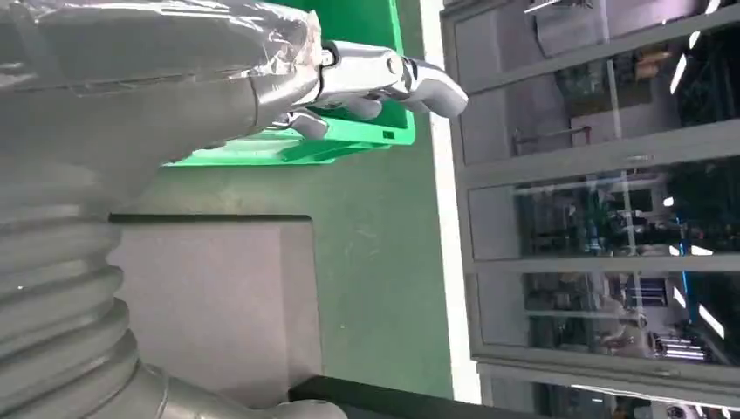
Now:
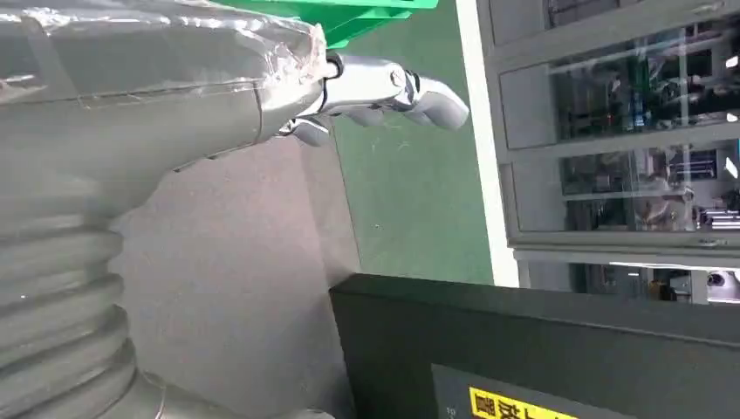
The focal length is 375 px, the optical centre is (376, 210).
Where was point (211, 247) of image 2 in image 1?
[184, 337]
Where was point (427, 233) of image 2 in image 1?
[390, 339]
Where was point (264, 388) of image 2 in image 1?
out of view
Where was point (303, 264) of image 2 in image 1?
[267, 362]
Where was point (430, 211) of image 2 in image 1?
[395, 317]
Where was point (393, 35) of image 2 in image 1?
[375, 157]
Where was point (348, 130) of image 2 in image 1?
[325, 234]
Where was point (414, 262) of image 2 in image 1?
[374, 368]
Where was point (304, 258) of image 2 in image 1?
[270, 356]
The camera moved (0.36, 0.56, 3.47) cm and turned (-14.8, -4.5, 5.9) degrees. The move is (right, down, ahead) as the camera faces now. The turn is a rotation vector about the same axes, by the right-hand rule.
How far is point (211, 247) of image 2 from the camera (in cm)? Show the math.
Match in image 1: (184, 337)
Lens distortion: small
Corrected for the turn = (184, 337) rotated by (14.8, 4.5, -5.9) degrees = (237, 249)
Parallax in x = 237 − 211 = 26 px
Pixels from centre = 237 − 376 = -139 px
Depth = (focal length × move right − pixels from centre × move ahead) / parallax = (375 × 0.36 − (-139) × 3.47) / 26 = (135 − (-482.33)) / 26 = 617.33 / 26 = 23.7 cm
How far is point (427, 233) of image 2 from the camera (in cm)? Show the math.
Match in image 1: (390, 339)
Lens distortion: small
Corrected for the turn = (390, 339) rotated by (14.8, 4.5, -5.9) degrees = (426, 235)
Parallax in y = 235 − 233 = 2 px, too small to triangulate
Depth by eye ≈ 48.7 cm
